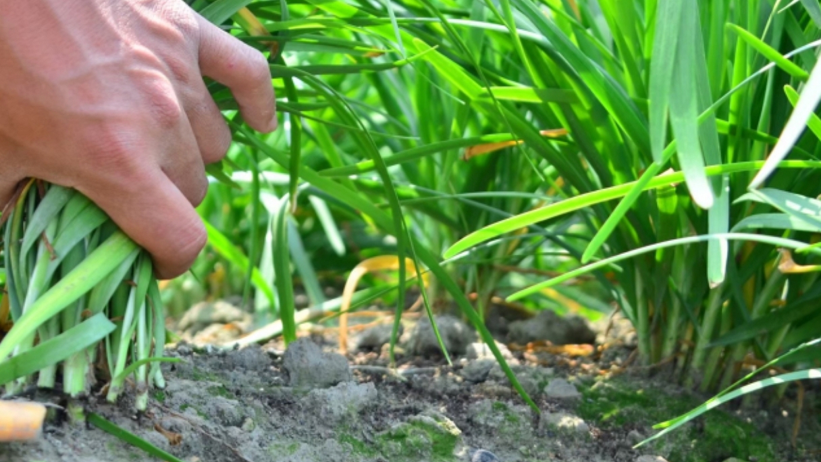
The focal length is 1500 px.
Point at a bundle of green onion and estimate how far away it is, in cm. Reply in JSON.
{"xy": [80, 297], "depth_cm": 50.4}
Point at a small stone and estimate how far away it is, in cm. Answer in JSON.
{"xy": [552, 329], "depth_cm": 77.6}
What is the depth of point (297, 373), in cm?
60.3
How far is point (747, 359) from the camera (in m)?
0.63
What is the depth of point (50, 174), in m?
0.52
